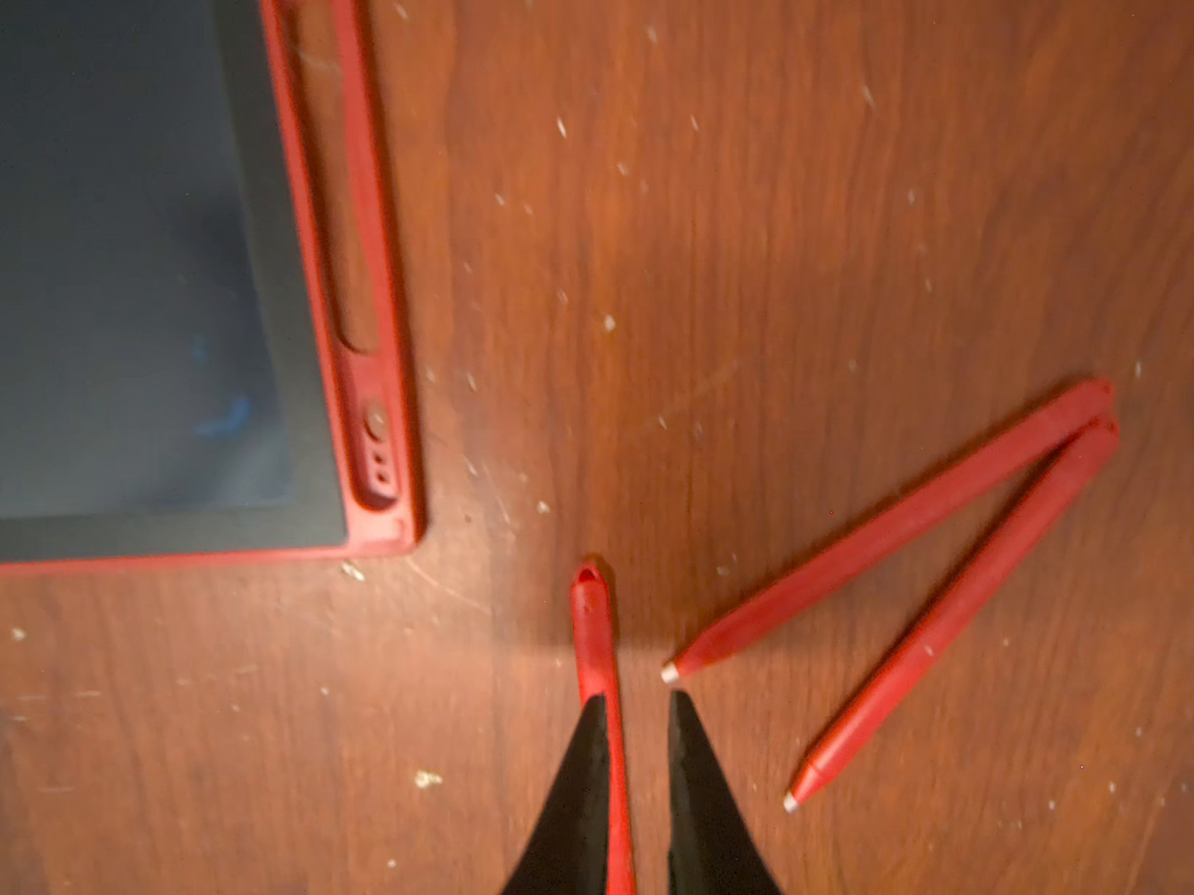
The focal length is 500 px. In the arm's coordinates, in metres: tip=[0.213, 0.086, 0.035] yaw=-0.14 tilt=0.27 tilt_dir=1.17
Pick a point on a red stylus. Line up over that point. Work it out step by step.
Red stylus: at (595, 635)
Going straight down, the gripper lands at: (641, 644)
Error right in the picture ≈ -0.011 m
Error up in the picture ≈ 0.005 m
Picture right, in the arm's axes = (cos(yaw), sin(yaw)) = (cos(-0.14), sin(-0.14)) = (0.990, -0.140)
Picture up, in the arm's axes = (-sin(yaw), cos(yaw)) = (0.140, 0.990)
Move = error right * picture right + error up * picture up = -0.011 * (0.990, -0.140) + 0.005 * (0.140, 0.990) = (-0.010, 0.006) m
Goal = tip + move = (0.213, 0.086) + (-0.010, 0.006) = (0.203, 0.092) m
Length of the move = sqrt((-0.010)^2 + 0.006^2) = 0.012 m
Lined up to begin with (within 0.02 m)? 0.012 < 0.02, so yes
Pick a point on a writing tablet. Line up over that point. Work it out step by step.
Writing tablet: at (104, 270)
Going straight down, the gripper lands at: (641, 644)
Error right in the picture ≈ -0.104 m
Error up in the picture ≈ 0.079 m
Picture right, in the arm's axes = (cos(yaw), sin(yaw)) = (cos(-0.14), sin(-0.14)) = (0.990, -0.140)
Picture up, in the arm's axes = (-sin(yaw), cos(yaw)) = (0.140, 0.990)
Move = error right * picture right + error up * picture up = -0.104 * (0.990, -0.140) + 0.079 * (0.140, 0.990) = (-0.092, 0.093) m
Goal = tip + move = (0.213, 0.086) + (-0.092, 0.093) = (0.121, 0.179) m
Length of the move = sqrt((-0.092)^2 + 0.093^2) = 0.131 m
Lined up to begin with (within 0.02 m)? 0.131 >= 0.02, so no
